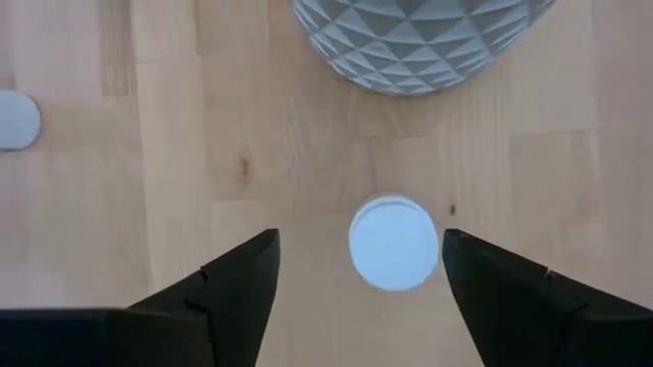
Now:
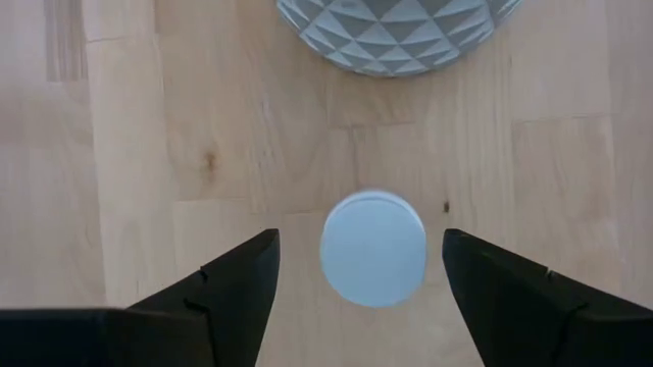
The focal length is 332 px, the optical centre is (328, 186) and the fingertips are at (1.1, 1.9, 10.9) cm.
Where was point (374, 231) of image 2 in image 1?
[398, 230]
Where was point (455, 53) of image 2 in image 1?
[461, 79]
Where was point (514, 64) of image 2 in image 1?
[513, 87]
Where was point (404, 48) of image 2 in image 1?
[419, 77]
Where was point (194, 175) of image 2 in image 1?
[230, 179]
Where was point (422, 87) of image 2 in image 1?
[432, 106]
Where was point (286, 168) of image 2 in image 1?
[312, 174]
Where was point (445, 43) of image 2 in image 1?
[447, 67]
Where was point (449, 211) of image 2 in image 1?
[455, 213]
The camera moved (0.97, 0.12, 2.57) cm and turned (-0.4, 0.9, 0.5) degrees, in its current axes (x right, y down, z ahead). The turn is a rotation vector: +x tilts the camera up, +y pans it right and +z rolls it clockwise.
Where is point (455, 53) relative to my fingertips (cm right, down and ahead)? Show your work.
Match in image 1: (461, 79)
Lens distortion: small
With the camera's turn undone = (461, 79) rotated by (0.4, -0.9, -0.5) degrees = (454, 76)
Parallax in y = 76 - 53 = 23 px
Pixels from centre = 76 - 186 = -110 px
Depth = (focal length × move down - pixels from centre × move ahead) / parallax = (332 × 0.12 - (-110) × 2.57) / 23 = (39.84 - (-282.7)) / 23 = 322.54 / 23 = 14.0 cm
Right of the camera = (x - centre x) × depth / focal length = (455 - 328) × 14.0 / 332 = 5.4 cm
Down from the camera = (y - centre y) × depth / focal length = (53 - 186) × 14.0 / 332 = -5.6 cm
Offset = (right, down, depth) - fingertips = (5.4, -5.6, 14.0) - (1.1, 1.9, 10.9) = (4.3, -7.5, 3.1) cm
If I closed now, would that point be between the fingertips? no
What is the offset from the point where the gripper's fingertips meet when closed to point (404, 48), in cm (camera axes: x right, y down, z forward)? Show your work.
Match in image 1: (419, 77)
Lens distortion: small
With the camera's turn undone = (419, 77) rotated by (0.4, -0.9, -0.5) degrees = (413, 74)
Parallax in y = 74 - 48 = 26 px
Pixels from centre = 74 - 186 = -112 px
Depth = (focal length × move down - pixels from centre × move ahead) / parallax = (332 × 0.12 - (-112) × 2.57) / 26 = (39.84 - (-287.84)) / 26 = 327.68 / 26 = 12.6 cm
Right of the camera = (x - centre x) × depth / focal length = (404 - 328) × 12.6 / 332 = 2.9 cm
Down from the camera = (y - centre y) × depth / focal length = (48 - 186) × 12.6 / 332 = -5.2 cm
Offset = (right, down, depth) - fingertips = (2.9, -5.2, 12.6) - (1.1, 1.9, 10.9) = (1.8, -7.1, 1.7) cm
If I closed now, would that point be between the fingertips? no
